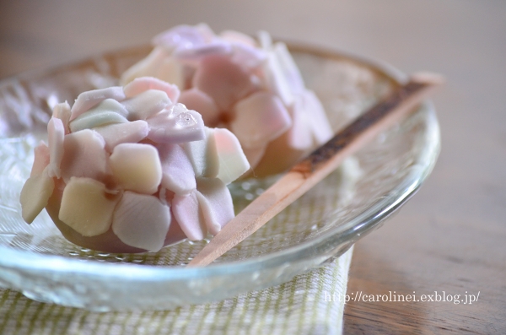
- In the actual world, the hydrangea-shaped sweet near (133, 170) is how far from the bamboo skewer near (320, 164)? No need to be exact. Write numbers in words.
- Fifty-five millimetres.
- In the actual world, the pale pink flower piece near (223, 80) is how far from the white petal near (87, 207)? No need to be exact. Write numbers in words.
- Sixty-three millimetres.
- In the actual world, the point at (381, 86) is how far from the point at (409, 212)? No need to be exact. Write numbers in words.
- Fifty-four millimetres.
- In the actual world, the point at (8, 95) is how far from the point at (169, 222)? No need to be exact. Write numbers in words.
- Ninety millimetres.
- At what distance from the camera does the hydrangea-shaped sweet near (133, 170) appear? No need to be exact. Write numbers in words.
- One hundred sixty-seven millimetres.
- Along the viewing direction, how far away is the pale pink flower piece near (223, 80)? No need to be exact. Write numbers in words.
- Two hundred seventeen millimetres.
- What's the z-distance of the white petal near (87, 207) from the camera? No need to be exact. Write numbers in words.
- One hundred sixty-nine millimetres.
